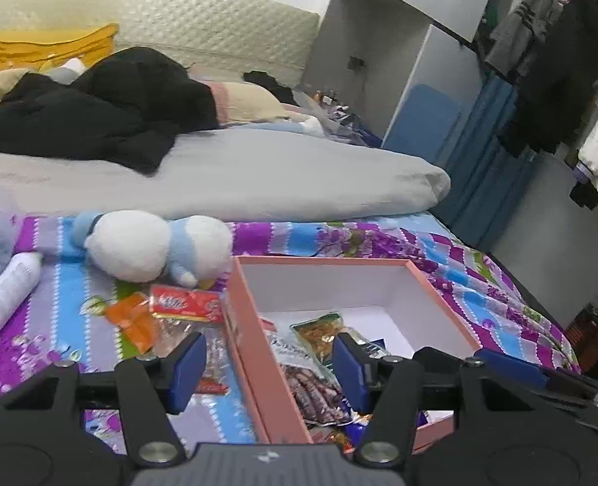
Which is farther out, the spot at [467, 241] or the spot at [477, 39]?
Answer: The spot at [467, 241].
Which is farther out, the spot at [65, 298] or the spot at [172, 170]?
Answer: The spot at [172, 170].
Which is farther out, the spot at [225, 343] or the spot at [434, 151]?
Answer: The spot at [434, 151].
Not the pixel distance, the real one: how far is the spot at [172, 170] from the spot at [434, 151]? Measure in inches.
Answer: 59.6 in.
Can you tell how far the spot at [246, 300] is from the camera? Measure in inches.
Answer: 18.5 in.
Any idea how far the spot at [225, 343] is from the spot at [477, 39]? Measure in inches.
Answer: 94.2 in.
